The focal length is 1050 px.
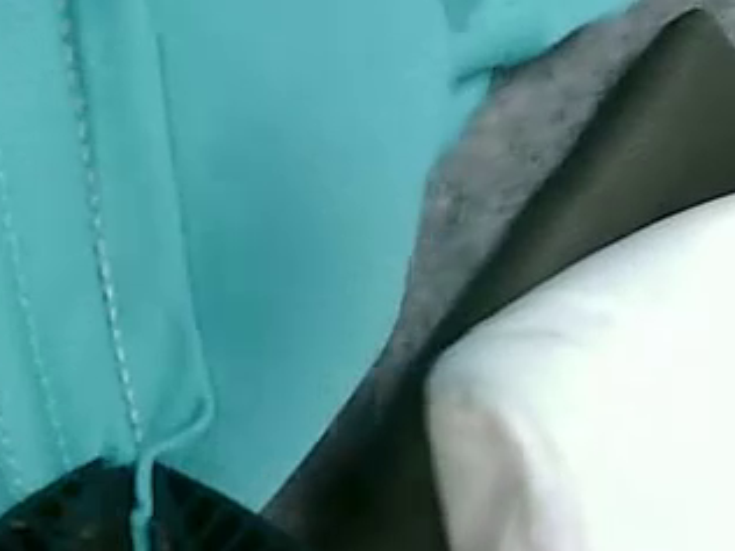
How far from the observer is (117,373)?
0.451ft

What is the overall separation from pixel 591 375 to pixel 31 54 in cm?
9.0

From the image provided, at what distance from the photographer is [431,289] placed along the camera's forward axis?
0.611ft

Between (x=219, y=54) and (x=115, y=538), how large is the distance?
0.066m

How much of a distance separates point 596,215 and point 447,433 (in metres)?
0.054

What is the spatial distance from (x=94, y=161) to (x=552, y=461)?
75 millimetres

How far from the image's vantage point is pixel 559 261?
187mm

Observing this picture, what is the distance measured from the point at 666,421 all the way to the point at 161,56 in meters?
0.092

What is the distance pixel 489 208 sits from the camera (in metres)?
0.189

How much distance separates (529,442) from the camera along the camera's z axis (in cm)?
14.9

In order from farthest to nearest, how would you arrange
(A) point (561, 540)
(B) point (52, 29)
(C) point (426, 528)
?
(C) point (426, 528) > (A) point (561, 540) > (B) point (52, 29)

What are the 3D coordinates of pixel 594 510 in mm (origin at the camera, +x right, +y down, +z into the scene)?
(32, 34, 157)

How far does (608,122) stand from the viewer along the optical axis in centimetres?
19.3

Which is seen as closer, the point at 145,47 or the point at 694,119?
the point at 145,47

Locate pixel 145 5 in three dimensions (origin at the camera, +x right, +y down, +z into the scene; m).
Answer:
(-0.029, -0.035, 0.136)

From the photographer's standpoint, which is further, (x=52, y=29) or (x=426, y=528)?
(x=426, y=528)

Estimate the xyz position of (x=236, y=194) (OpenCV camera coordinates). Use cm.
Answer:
(-1.8, -1.1, 14.6)

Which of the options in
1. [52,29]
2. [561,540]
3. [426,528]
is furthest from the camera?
[426,528]

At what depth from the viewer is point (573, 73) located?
0.636 ft

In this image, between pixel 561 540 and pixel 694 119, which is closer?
pixel 561 540

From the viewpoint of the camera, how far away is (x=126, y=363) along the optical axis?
13.8cm

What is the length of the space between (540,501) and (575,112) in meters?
0.076

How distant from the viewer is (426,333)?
0.187 metres
